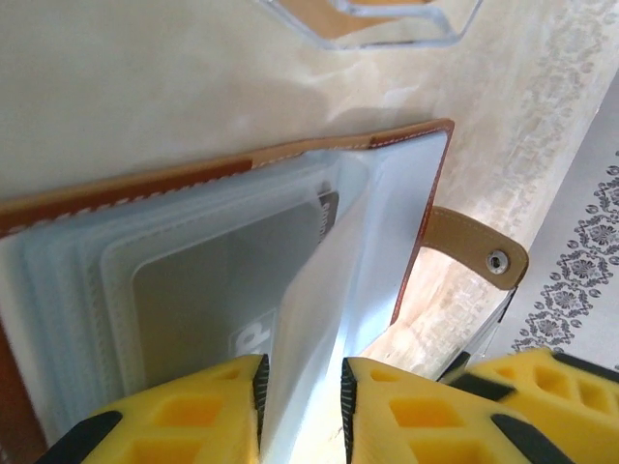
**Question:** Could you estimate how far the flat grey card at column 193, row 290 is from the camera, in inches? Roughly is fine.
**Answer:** ~3 in.

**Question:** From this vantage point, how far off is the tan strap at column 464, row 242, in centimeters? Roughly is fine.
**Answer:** ~17 cm.

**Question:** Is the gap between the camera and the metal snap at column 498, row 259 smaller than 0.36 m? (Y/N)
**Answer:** Y.

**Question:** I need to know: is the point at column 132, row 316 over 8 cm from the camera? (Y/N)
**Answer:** N.

